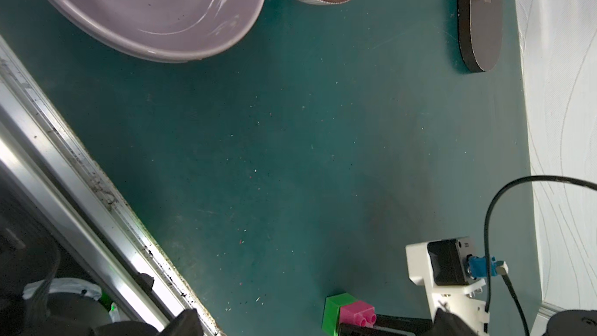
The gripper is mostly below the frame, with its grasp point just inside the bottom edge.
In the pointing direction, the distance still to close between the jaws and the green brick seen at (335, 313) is 14 centimetres.
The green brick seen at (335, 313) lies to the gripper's right.
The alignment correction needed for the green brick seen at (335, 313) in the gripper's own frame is 2 centimetres right and 17 centimetres down.
